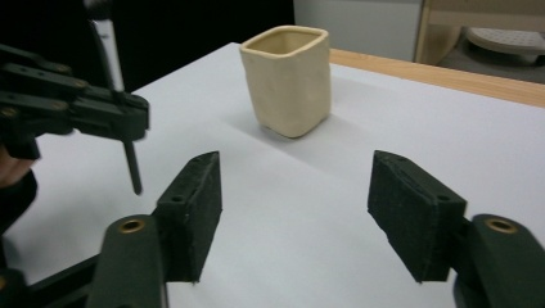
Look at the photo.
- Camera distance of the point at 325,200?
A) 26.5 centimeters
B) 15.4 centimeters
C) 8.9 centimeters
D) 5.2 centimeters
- A) 26.5 centimeters
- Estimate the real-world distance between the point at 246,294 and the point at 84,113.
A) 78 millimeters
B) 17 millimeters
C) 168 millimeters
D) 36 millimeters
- C) 168 millimeters
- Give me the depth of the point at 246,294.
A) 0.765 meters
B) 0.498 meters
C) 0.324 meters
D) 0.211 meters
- D) 0.211 meters
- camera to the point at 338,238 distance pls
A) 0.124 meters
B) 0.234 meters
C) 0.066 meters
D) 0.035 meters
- B) 0.234 meters
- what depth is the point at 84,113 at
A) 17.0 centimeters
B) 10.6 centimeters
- A) 17.0 centimeters
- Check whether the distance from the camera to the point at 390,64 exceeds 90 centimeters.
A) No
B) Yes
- A) No
